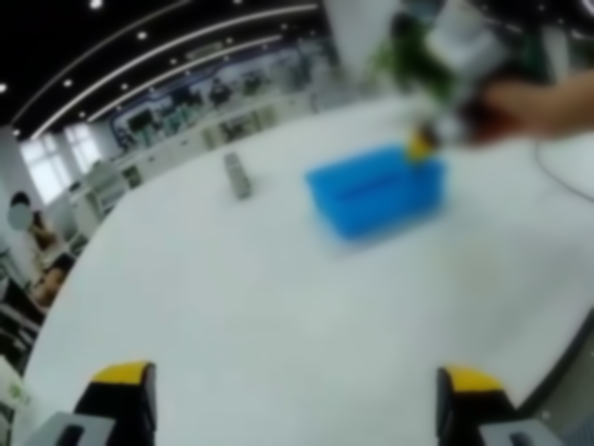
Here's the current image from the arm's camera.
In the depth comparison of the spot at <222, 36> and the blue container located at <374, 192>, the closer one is the blue container located at <374, 192>.
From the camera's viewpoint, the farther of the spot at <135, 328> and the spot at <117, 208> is the spot at <117, 208>.
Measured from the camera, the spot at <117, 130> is 452 centimetres away.
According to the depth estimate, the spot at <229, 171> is 47 centimetres from the camera.
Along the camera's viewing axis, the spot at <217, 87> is 469 centimetres out.
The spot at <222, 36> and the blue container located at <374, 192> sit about 561 centimetres from each other.
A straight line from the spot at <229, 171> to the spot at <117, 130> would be 589 centimetres long.
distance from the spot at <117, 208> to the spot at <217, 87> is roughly 483 centimetres
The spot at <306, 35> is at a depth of 442 centimetres.
